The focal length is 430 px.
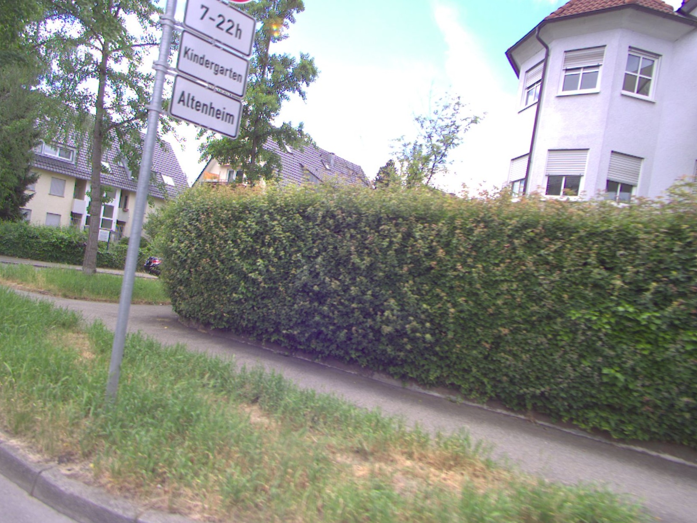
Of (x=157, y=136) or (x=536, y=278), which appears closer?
(x=157, y=136)

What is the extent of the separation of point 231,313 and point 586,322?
17.0 ft

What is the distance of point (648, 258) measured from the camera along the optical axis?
460cm

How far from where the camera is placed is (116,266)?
829 inches

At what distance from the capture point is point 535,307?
5.04 m

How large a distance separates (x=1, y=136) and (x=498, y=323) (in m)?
19.8

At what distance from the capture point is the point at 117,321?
7893 millimetres

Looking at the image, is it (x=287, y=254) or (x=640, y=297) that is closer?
(x=640, y=297)

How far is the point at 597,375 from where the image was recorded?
4.73m

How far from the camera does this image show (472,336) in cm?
539

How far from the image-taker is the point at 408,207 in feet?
19.7

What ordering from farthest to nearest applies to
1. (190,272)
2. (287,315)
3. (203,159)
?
(203,159) → (190,272) → (287,315)

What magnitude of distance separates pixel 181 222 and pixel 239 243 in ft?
5.93

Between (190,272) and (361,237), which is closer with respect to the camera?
(361,237)

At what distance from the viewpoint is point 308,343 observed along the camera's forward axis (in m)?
6.57

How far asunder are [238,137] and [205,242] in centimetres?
420

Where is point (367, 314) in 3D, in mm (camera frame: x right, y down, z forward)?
(263, 711, 5944)

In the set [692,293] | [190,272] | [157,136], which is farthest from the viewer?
[190,272]

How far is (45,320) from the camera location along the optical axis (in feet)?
17.9

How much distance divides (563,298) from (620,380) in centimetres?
96

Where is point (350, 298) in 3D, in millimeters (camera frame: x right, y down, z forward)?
(29, 498, 6017)

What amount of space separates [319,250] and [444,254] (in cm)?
181

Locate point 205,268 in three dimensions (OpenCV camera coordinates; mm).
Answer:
(-2524, 123, 7445)
